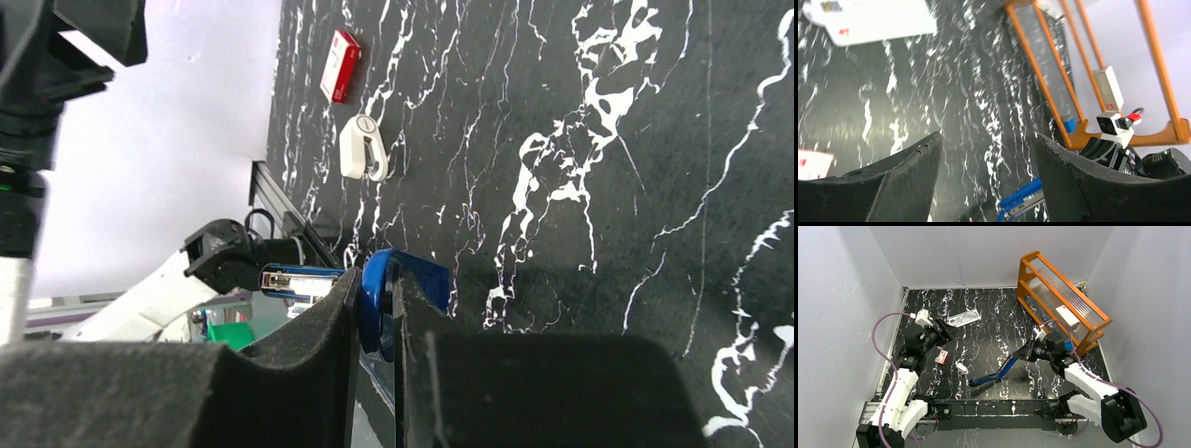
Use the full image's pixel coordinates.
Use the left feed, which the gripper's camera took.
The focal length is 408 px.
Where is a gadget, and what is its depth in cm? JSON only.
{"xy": [364, 148], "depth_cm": 38.7}
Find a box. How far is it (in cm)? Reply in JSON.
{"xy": [340, 63], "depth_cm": 44.2}
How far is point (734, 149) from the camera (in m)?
0.167
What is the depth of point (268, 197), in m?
0.745
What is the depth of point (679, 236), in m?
0.184
